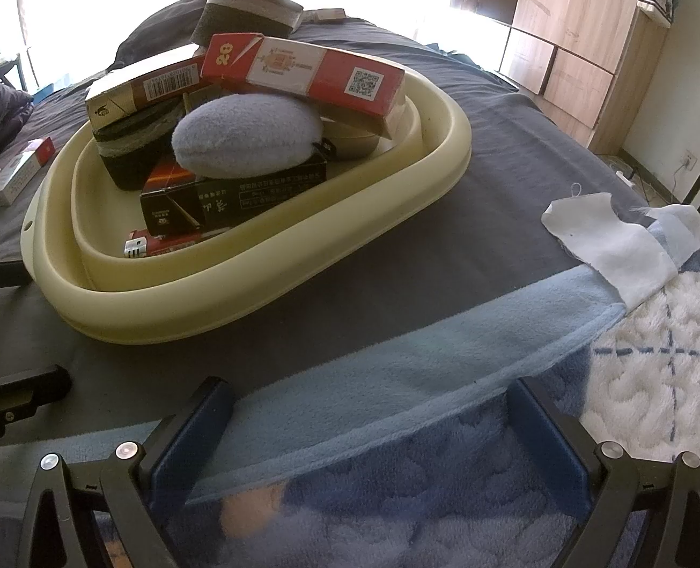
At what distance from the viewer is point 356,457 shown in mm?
89

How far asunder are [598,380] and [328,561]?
10.7 cm

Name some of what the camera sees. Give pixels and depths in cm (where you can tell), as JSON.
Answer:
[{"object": "wooden wardrobe", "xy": [570, 16]}, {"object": "dark box", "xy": [237, 199]}, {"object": "cream basin", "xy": [270, 284]}, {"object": "white cloth", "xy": [613, 241], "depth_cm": 13.3}, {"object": "pale blue plush pouch", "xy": [248, 134]}, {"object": "red carton", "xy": [307, 70]}]

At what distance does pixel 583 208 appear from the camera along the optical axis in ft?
0.489

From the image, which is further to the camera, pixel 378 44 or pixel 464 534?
pixel 378 44

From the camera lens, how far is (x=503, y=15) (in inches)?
51.67

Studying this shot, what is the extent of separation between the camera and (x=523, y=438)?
3.28 inches

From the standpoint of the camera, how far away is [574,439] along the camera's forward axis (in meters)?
0.061

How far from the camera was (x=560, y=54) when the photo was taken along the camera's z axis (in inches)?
45.03

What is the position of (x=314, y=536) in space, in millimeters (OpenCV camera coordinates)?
(-11, 70, 72)

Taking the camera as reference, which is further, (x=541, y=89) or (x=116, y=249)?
(x=541, y=89)

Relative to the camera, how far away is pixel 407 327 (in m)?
0.119

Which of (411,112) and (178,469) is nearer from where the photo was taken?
(178,469)

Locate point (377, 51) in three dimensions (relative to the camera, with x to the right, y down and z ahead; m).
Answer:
(0.031, -0.294, 0.343)

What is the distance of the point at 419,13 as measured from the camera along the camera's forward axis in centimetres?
148.2

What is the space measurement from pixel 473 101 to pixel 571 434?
26.6cm

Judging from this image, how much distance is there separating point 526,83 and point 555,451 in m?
2.048

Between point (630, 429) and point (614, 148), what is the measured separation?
6.797ft
